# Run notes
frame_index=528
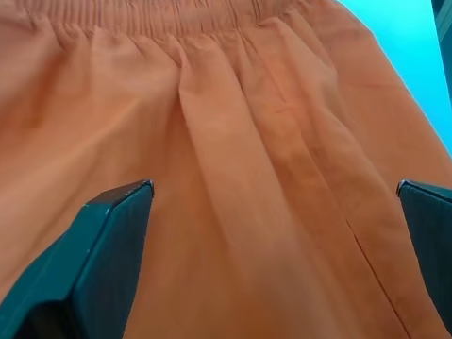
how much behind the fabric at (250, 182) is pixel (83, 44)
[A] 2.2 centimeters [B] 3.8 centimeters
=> B
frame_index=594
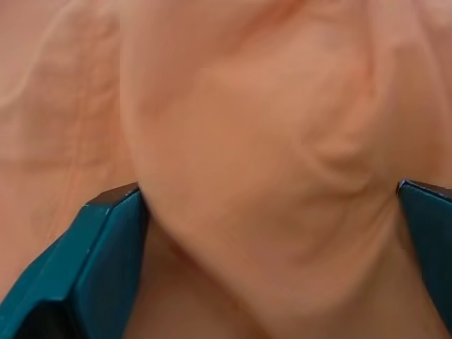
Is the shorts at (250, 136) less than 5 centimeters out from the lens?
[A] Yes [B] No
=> B
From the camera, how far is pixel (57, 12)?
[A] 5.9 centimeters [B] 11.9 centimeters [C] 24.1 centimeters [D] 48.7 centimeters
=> B
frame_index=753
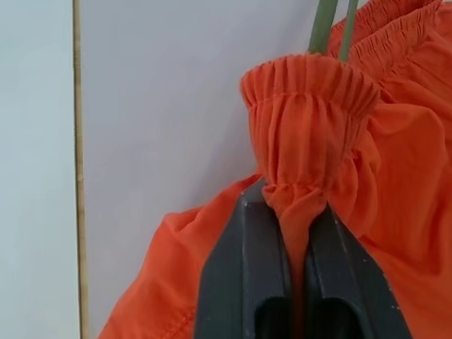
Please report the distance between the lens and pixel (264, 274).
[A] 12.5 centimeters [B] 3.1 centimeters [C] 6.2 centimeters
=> C
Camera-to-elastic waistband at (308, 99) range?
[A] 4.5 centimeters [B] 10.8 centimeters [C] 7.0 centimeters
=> C
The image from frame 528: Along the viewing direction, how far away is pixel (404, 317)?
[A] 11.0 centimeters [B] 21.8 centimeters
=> A
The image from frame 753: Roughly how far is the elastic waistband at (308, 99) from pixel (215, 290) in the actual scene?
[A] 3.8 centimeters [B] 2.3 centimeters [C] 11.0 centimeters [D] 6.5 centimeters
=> A
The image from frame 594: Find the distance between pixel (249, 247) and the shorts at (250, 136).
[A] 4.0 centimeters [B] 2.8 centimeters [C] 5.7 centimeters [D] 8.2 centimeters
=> B
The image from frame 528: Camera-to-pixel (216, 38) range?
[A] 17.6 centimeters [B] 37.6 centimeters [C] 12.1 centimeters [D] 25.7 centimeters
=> A
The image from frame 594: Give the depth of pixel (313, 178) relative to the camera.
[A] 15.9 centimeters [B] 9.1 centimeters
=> B
